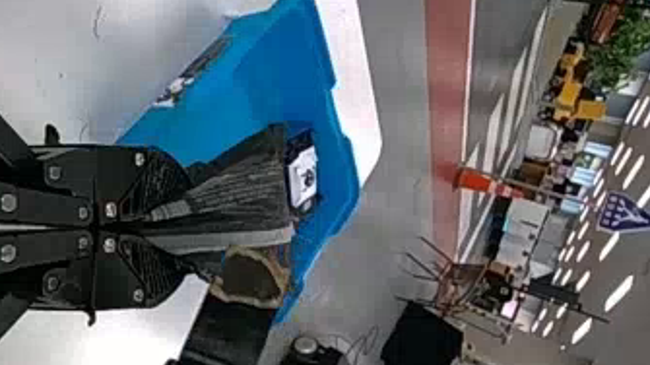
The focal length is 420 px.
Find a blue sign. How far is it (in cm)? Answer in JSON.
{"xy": [623, 218], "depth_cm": 394.6}
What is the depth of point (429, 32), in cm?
288.7
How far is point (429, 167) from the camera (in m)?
3.963
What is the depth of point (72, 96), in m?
0.301
